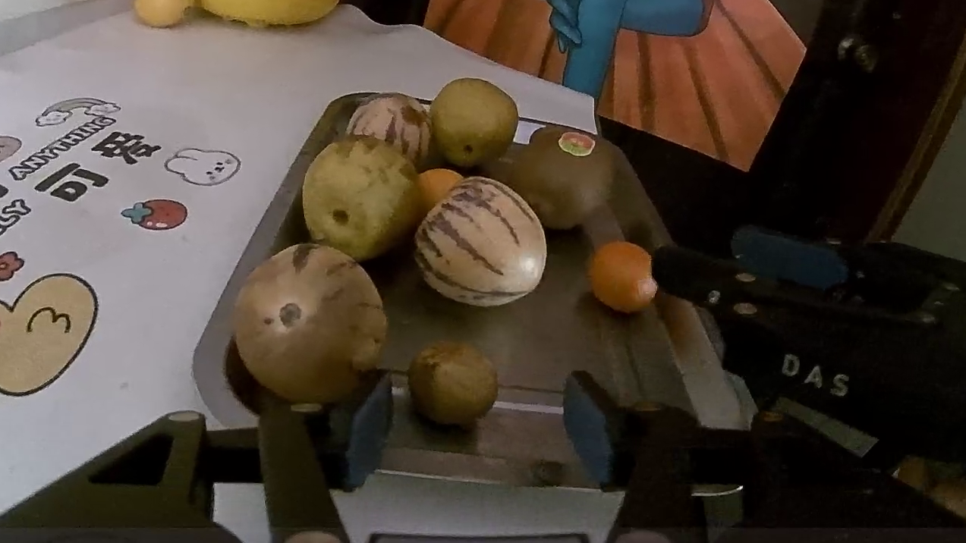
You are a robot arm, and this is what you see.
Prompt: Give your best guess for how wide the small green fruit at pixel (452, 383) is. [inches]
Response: 1.1 in

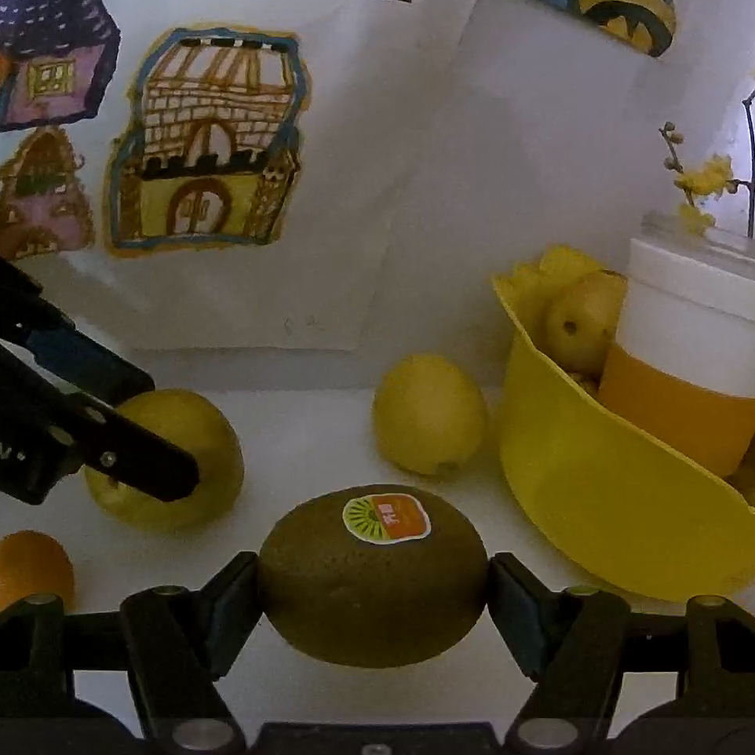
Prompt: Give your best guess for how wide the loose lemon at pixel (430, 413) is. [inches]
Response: 2.2 in

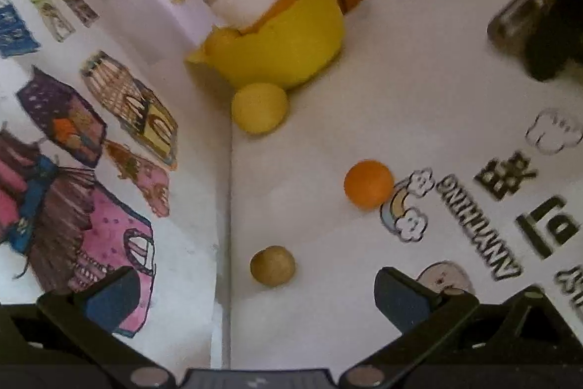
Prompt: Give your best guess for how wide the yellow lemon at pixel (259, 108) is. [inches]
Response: 2.5 in

